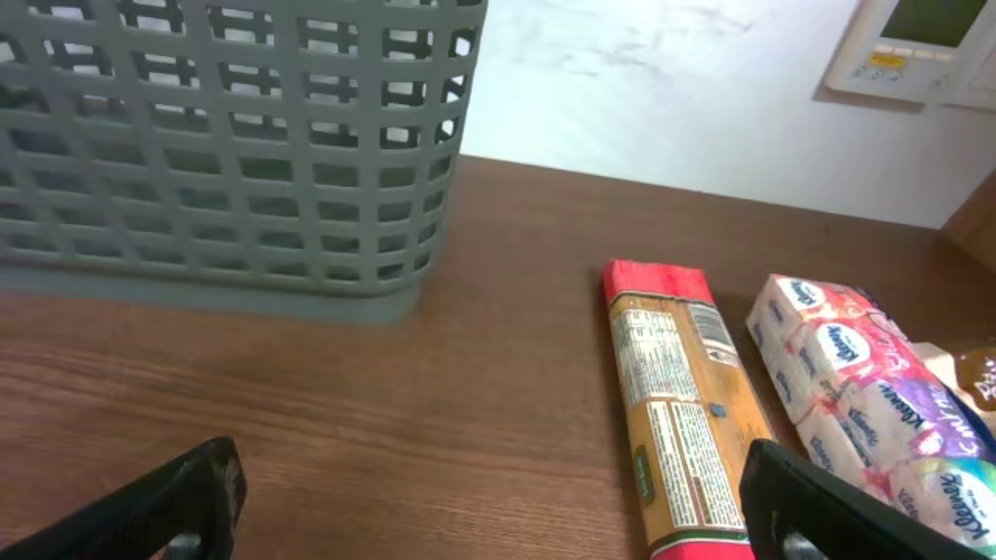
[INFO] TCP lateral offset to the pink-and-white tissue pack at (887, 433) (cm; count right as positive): +20.7
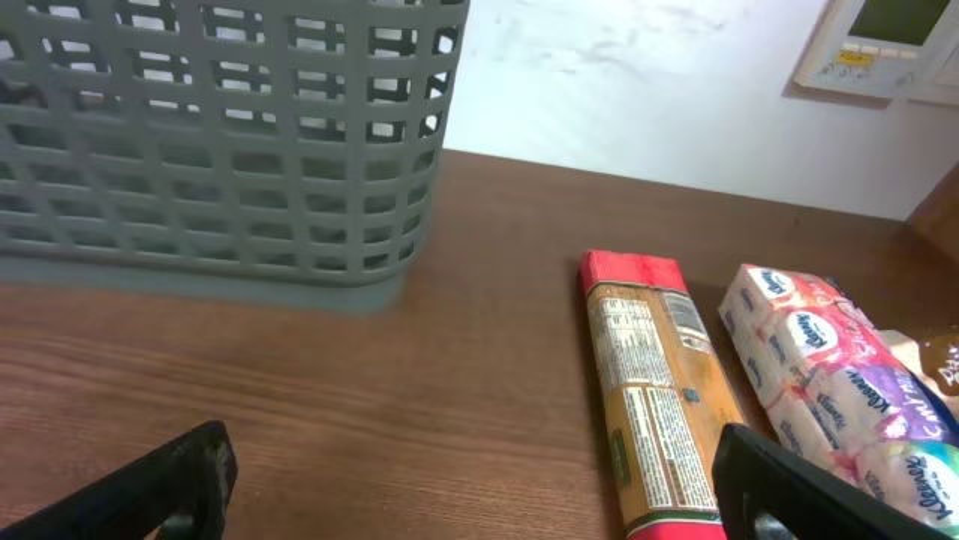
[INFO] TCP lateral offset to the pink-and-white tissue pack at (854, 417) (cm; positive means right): +20.7
